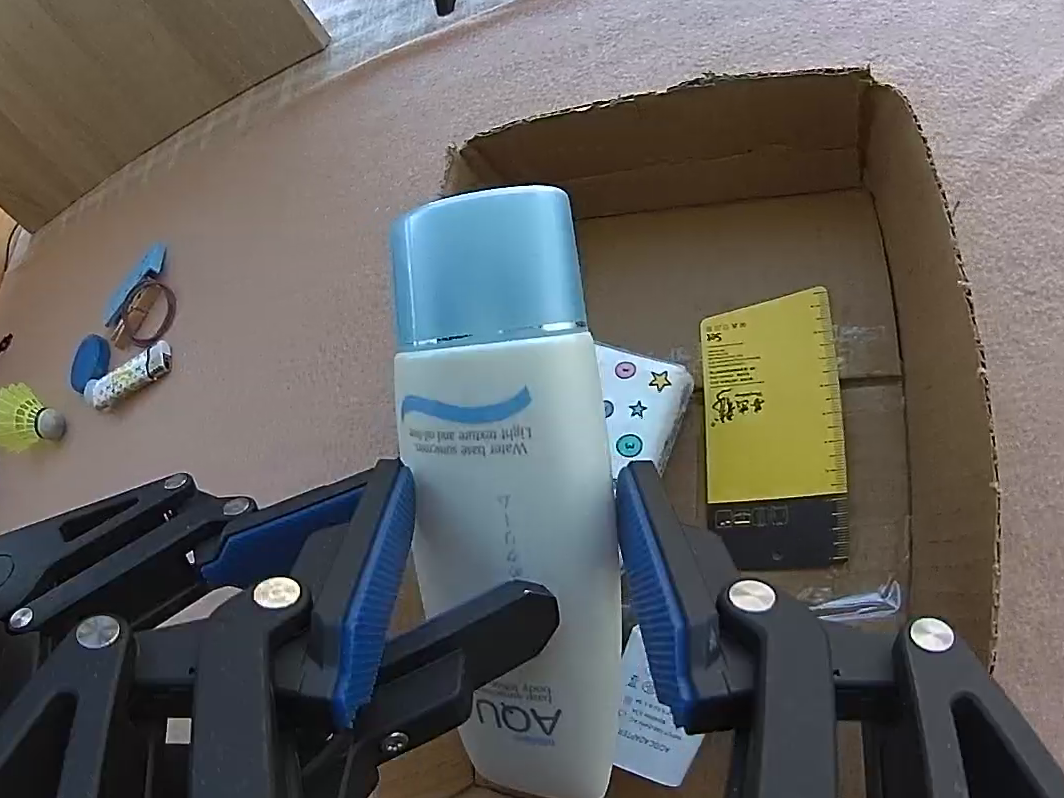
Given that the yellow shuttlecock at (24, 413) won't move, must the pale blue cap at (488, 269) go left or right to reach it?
left

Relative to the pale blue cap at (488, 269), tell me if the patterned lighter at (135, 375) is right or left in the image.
left

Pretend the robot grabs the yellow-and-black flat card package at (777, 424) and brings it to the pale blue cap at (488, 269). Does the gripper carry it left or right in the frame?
left

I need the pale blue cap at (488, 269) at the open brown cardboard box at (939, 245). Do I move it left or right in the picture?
right

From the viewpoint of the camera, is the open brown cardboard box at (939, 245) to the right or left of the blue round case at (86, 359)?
right

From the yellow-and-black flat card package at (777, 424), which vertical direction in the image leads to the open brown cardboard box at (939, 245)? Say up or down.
up

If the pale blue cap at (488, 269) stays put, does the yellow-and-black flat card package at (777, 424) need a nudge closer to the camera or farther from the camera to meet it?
closer

